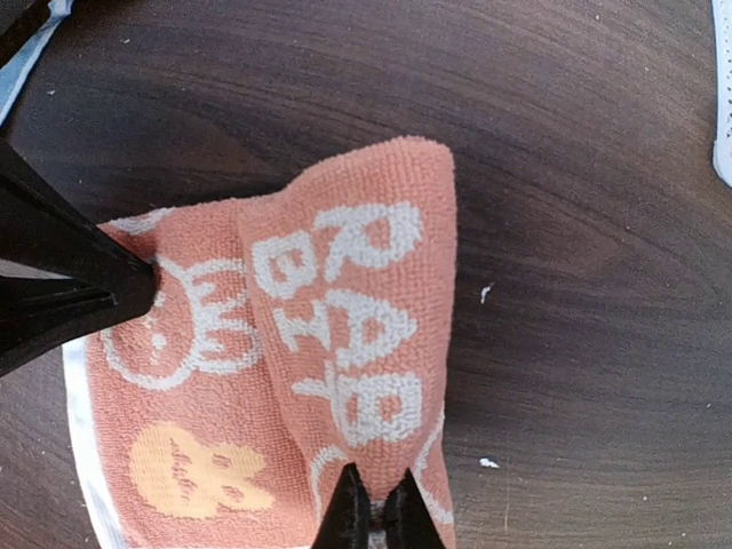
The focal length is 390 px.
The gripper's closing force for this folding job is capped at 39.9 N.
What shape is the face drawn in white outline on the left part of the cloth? The white-outlined face is roundish.
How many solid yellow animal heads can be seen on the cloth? There is one solid yellow animal head in view.
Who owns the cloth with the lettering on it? The photo can't tell me who owns the cloth.
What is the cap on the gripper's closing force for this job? The closing force is capped at 39.9 N.
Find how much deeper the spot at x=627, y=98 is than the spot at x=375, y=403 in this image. 7.4 centimetres
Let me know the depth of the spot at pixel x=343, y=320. 8.1 centimetres
